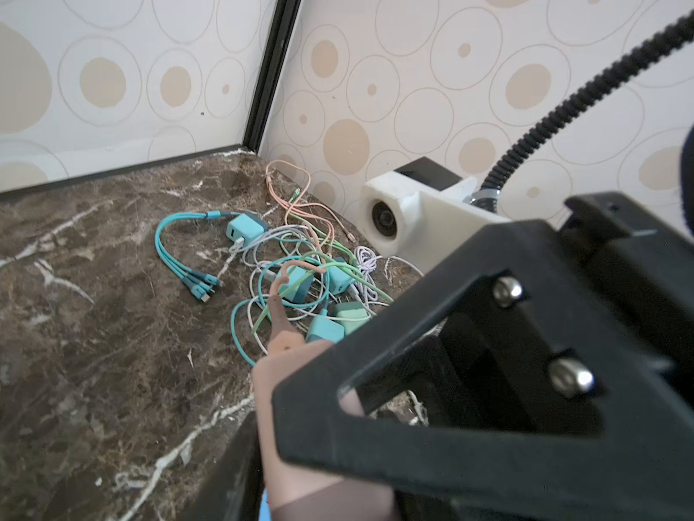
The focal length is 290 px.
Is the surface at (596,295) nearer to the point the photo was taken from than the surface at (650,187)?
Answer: yes
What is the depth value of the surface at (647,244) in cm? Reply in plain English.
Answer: In this image, the depth of the surface at (647,244) is roughly 7.4 centimeters.
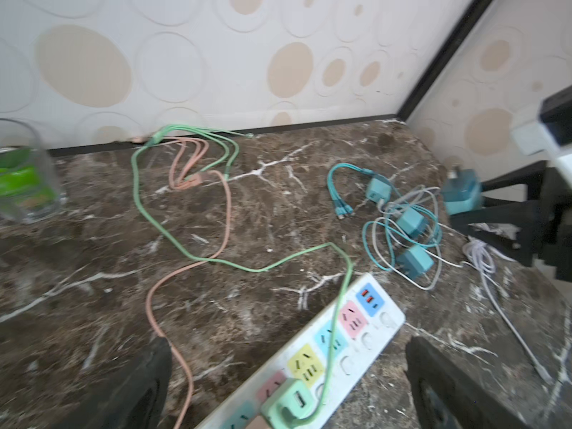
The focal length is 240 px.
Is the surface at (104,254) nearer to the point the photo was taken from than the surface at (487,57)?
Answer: yes
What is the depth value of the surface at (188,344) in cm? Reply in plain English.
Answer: In this image, the depth of the surface at (188,344) is roughly 28.1 centimeters.
